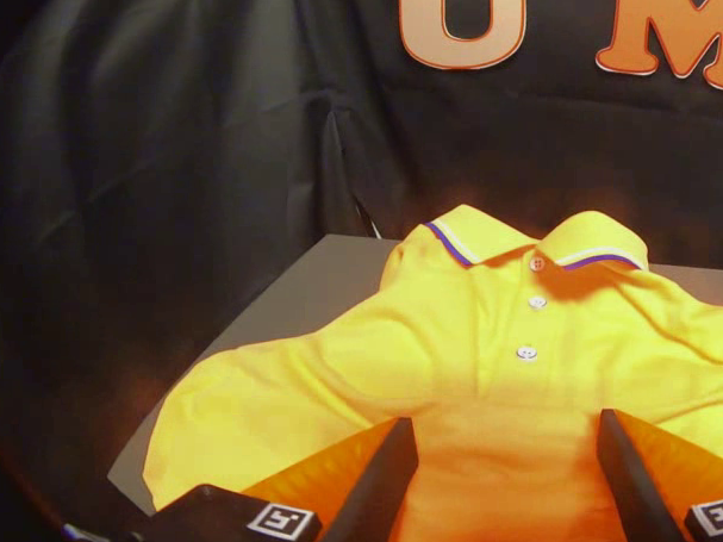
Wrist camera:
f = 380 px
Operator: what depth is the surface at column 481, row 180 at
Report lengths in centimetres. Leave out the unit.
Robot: 82.2
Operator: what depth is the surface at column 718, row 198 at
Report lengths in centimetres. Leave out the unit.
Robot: 51.9
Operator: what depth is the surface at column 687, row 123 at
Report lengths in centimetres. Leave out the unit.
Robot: 47.9
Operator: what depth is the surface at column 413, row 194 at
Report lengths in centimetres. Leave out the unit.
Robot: 96.6
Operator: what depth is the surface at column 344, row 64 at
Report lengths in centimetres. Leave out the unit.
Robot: 79.3
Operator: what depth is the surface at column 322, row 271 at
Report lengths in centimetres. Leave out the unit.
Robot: 35.7
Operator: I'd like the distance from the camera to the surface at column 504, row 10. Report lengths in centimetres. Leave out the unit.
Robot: 54.1
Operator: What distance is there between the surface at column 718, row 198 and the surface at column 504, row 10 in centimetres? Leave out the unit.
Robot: 64.6
